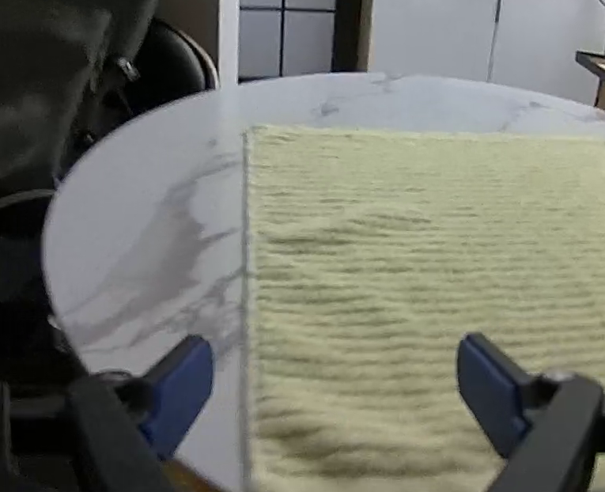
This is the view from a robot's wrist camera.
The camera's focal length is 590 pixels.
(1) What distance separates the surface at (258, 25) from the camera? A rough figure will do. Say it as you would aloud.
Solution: two hundred fifty-nine centimetres
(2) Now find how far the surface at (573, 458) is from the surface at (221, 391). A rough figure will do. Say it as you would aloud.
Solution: sixteen centimetres
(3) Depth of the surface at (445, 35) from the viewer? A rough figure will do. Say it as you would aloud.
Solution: two hundred four centimetres
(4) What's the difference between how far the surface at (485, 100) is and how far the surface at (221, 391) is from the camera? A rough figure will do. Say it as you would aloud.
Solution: thirty-four centimetres
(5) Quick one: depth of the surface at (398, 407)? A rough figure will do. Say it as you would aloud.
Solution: twenty centimetres
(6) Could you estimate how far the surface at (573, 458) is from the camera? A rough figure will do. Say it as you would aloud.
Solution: seven centimetres
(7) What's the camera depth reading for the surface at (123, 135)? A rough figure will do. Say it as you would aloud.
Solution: forty-three centimetres
